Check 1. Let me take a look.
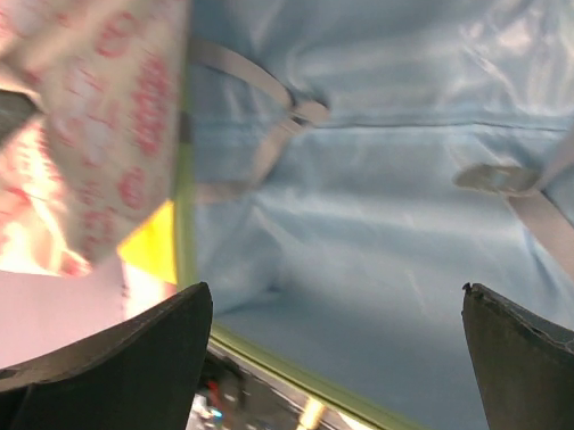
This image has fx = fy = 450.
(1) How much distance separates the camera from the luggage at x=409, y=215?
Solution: 0.38 m
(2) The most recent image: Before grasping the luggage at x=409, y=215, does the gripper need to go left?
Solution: no
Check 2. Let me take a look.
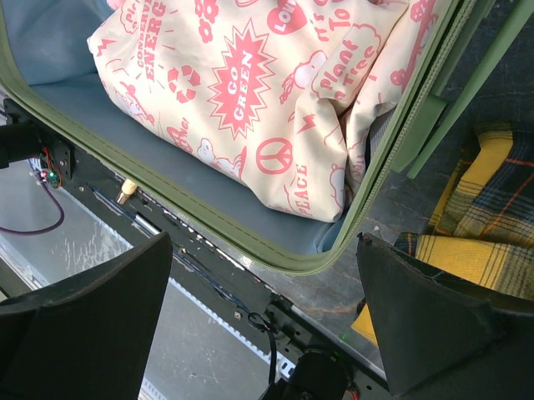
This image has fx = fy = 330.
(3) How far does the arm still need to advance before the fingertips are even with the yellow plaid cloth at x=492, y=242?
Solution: 0.04 m
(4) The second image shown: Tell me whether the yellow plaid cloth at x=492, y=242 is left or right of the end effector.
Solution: right
